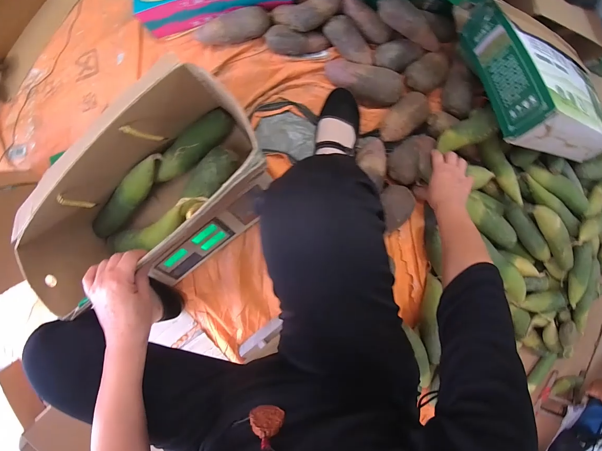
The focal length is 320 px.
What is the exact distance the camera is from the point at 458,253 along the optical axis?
37.9 cm

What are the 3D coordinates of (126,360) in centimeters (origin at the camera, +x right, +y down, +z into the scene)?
(-19.3, 15.0, 29.6)

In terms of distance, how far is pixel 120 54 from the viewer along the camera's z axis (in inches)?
24.79

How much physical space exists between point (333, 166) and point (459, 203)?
0.948ft

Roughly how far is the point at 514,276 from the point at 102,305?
0.76 m

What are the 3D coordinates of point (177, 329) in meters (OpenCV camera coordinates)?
(-0.305, 0.255, 0.725)

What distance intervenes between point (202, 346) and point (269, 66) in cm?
68.0

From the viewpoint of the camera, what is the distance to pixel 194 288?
0.70 meters

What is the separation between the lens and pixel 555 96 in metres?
0.38

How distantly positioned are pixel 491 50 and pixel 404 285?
55.5 cm

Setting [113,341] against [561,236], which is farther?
[561,236]

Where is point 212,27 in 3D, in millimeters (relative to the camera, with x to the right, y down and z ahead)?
(-180, -430, 576)

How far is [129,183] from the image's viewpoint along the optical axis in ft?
1.61

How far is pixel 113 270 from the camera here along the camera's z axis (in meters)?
0.31

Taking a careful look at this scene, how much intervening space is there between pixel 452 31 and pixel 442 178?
0.40 meters

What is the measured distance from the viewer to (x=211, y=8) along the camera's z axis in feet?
1.87

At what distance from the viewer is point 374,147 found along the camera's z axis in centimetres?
64.3

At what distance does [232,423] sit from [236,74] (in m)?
0.66

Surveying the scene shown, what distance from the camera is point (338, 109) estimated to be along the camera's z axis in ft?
2.08
